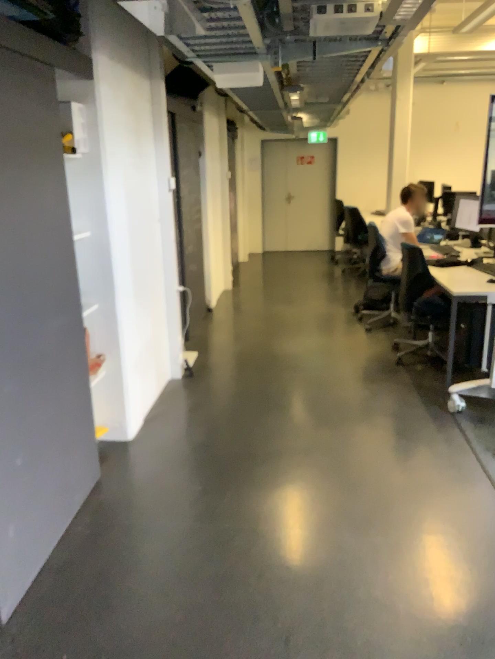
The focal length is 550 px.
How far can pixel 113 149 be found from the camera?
124 inches

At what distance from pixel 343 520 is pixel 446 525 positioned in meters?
0.46

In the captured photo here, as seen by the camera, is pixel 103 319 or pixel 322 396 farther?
pixel 322 396

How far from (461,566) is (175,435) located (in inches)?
70.0

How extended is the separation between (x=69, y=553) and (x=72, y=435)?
0.53 meters

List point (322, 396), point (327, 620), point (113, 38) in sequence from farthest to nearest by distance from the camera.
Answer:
point (322, 396) > point (113, 38) > point (327, 620)

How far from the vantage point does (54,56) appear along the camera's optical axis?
2.35 meters

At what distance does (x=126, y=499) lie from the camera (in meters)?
2.73

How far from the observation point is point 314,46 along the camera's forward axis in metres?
2.55

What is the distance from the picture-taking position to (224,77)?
3.12m

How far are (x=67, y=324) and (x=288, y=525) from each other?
53.7 inches

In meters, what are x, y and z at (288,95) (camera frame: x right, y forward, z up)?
(0.32, 4.22, 1.73)

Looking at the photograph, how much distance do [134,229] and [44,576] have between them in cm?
203

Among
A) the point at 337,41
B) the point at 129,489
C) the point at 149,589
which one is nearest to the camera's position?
the point at 149,589

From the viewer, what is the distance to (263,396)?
3.95 m

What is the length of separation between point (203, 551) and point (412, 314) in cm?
279

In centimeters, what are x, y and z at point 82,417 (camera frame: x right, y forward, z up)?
(-82, 277, -47)

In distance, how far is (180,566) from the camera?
2262 mm

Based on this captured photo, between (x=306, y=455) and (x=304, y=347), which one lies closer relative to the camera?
(x=306, y=455)

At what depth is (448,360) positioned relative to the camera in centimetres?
386

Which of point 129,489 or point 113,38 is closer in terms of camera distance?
point 129,489

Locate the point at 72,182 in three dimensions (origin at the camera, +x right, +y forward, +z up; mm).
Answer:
(-877, 2785, 703)

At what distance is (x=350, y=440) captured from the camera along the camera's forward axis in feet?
10.7
